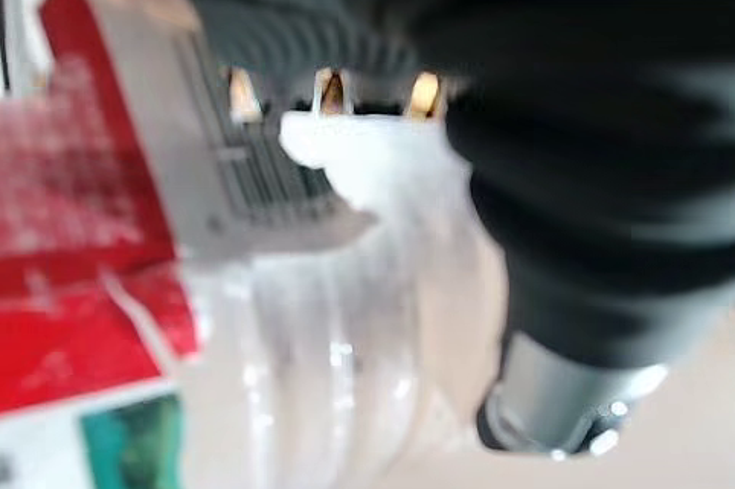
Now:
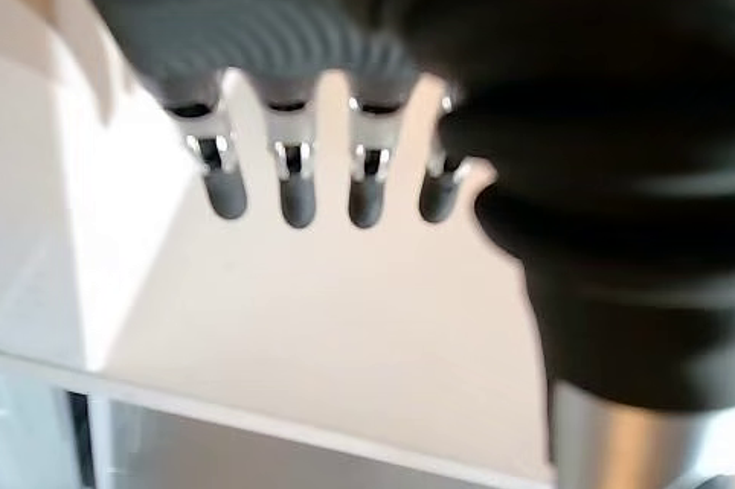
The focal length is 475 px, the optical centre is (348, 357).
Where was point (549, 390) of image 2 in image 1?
on the gripper
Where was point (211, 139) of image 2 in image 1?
moved
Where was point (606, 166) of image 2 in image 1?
on the gripper
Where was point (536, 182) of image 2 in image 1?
on the gripper
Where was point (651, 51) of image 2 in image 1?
on the gripper
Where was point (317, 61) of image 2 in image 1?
on the gripper
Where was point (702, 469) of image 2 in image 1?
on the gripper
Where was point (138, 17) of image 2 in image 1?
on the gripper
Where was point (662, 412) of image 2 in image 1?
on the gripper
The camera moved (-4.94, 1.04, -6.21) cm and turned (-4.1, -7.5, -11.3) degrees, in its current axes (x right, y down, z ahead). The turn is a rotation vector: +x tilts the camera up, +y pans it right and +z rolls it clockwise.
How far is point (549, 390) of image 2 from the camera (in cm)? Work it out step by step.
Match in image 1: it moves with the camera, so can't triangulate
Depth by eye ≈ 8.3 cm
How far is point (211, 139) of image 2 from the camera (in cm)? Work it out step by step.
Match in image 1: it moved, so can't triangulate
Depth by eye ≈ 13.3 cm
